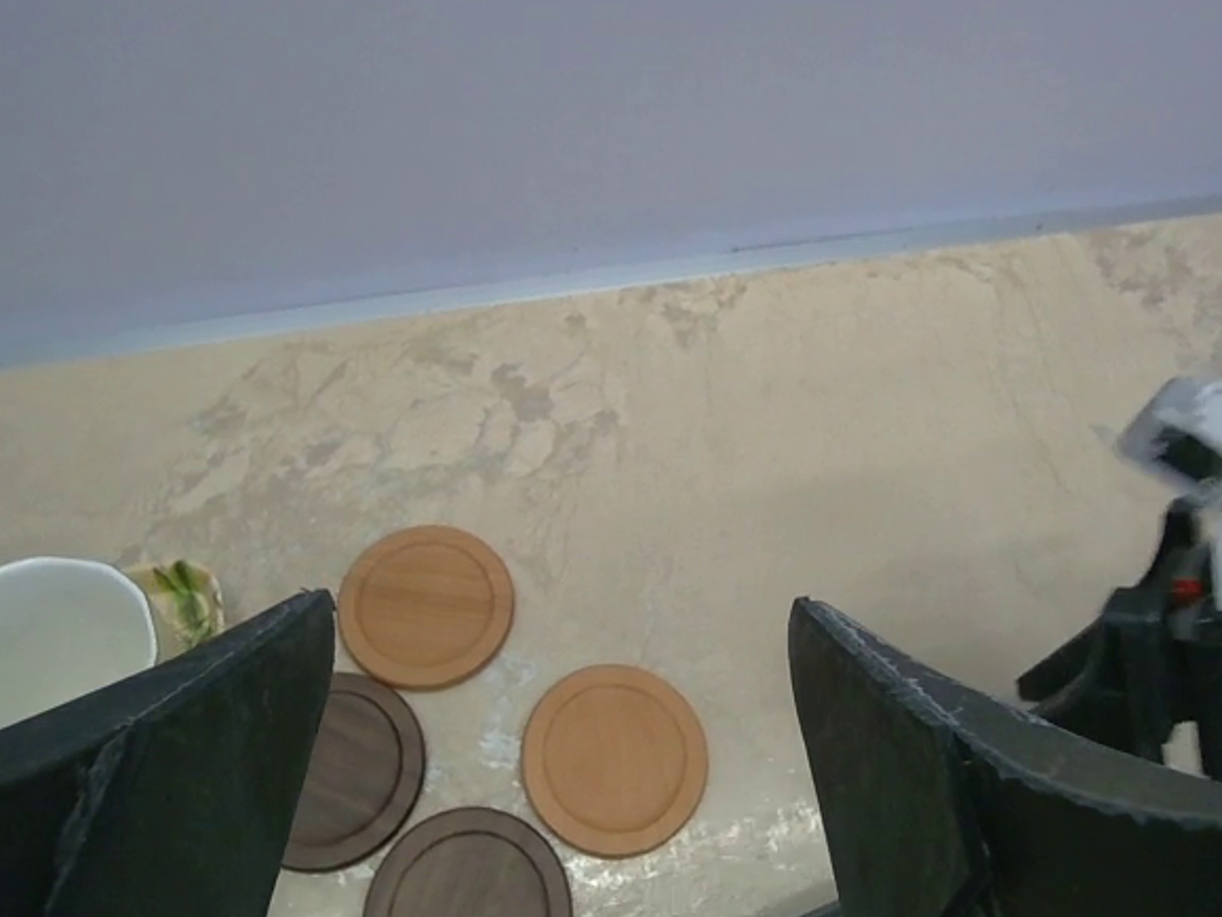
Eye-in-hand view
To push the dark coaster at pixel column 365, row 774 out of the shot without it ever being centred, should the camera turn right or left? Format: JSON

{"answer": "right"}

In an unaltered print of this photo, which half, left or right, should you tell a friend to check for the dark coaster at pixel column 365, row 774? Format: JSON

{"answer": "left"}

